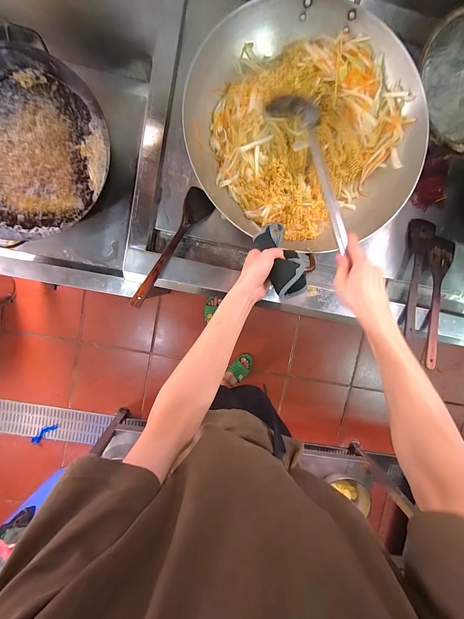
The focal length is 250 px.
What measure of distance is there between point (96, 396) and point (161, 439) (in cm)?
139.3

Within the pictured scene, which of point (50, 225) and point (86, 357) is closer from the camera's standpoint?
point (50, 225)

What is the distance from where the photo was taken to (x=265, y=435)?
54.0 centimetres

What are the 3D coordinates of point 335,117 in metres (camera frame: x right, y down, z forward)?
(0.243, -0.452, 0.597)

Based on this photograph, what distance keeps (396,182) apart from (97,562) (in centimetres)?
76.1

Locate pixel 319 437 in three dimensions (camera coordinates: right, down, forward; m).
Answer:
(0.581, 0.855, 1.689)

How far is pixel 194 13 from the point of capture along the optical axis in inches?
24.02

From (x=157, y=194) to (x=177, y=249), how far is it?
0.152 m

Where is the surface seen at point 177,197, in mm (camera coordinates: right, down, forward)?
(-137, -281, 638)

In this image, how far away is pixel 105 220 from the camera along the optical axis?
2.810 ft

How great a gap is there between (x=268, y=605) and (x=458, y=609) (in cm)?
16.5

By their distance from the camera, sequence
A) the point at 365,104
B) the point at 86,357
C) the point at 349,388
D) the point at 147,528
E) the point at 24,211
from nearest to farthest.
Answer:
the point at 147,528, the point at 365,104, the point at 24,211, the point at 86,357, the point at 349,388

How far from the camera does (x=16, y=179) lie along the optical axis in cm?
72.2

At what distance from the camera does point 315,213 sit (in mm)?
590

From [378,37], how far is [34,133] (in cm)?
88.3

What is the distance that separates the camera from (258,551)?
0.219 metres

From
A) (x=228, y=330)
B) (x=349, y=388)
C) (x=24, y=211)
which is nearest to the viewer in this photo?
(x=228, y=330)

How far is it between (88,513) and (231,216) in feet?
1.749

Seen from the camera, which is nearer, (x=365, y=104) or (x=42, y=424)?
(x=365, y=104)

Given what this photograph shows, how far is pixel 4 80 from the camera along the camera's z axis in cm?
69.3

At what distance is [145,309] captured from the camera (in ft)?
4.592

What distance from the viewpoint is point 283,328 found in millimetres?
1492

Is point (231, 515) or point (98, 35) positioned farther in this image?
point (98, 35)
